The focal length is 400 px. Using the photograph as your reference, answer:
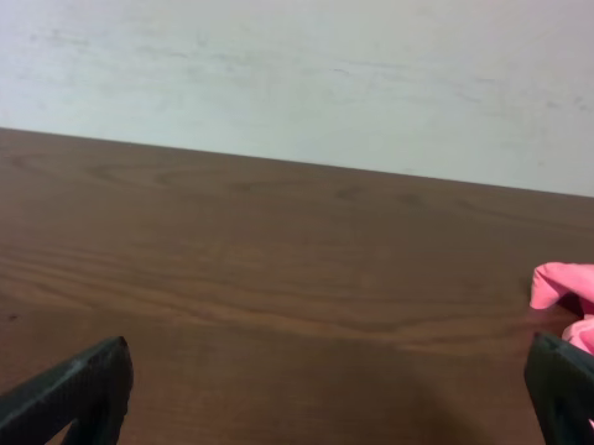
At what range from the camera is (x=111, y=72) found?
0.59 m

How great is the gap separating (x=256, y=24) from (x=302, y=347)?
426mm

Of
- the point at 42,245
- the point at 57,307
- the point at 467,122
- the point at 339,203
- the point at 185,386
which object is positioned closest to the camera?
the point at 185,386

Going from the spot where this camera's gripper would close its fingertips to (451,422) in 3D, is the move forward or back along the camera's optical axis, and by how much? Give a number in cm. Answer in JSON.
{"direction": "forward", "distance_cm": 16.5}

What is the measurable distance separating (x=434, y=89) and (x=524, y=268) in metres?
0.27

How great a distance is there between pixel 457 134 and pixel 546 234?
18.5 cm

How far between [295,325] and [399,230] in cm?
19.7

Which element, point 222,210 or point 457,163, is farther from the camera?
point 457,163

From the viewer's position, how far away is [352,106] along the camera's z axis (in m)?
0.57

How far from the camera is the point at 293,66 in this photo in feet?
1.81

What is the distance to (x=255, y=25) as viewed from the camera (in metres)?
0.53

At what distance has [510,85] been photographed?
52.2cm

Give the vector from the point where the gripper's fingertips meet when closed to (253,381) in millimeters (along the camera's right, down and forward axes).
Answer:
(-37, 76, 187)

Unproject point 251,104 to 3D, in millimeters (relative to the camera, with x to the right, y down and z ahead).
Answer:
(-64, -171, 587)

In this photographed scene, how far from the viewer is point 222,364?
0.29 metres

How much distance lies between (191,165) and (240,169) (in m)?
0.07

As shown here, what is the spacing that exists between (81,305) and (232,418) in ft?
0.54

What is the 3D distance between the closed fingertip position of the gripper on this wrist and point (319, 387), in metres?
0.20

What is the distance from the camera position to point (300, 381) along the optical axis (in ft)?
0.93

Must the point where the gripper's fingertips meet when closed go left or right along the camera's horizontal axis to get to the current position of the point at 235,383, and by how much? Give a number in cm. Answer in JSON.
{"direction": "left", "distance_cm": 4.8}

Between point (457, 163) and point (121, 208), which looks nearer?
point (121, 208)

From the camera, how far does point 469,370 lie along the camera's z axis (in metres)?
0.30

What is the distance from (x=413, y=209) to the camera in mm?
508

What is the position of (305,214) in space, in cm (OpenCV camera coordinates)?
(1.1, -1.0, 48.2)

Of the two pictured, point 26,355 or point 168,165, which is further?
point 168,165

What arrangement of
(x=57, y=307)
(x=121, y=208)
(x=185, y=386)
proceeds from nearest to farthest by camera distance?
(x=185, y=386), (x=57, y=307), (x=121, y=208)

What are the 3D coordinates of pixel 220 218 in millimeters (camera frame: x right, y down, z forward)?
(-85, -5, 463)
